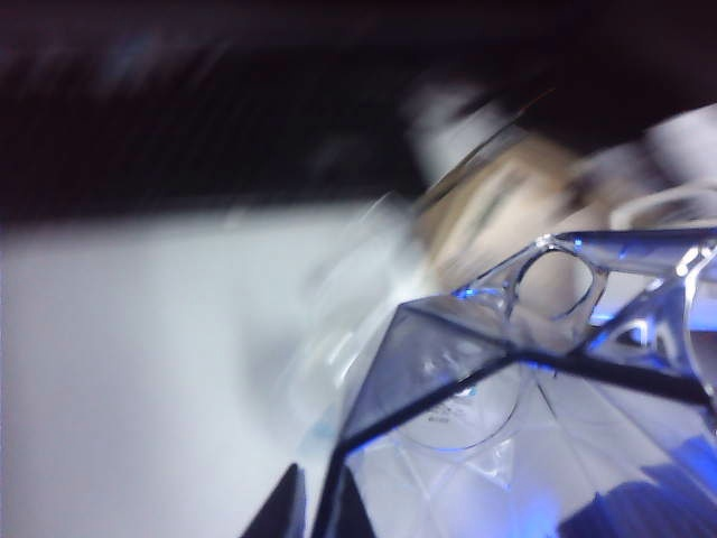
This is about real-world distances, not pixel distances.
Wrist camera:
The segment joining the spot at x=199, y=456 and the spot at x=52, y=27 has a length of 30.6 cm.
In this image, the depth of the spot at x=467, y=123 is roughly 73.8 cm.
The spot at x=260, y=33 and the spot at x=671, y=161 sit about 53.0 cm from each other.
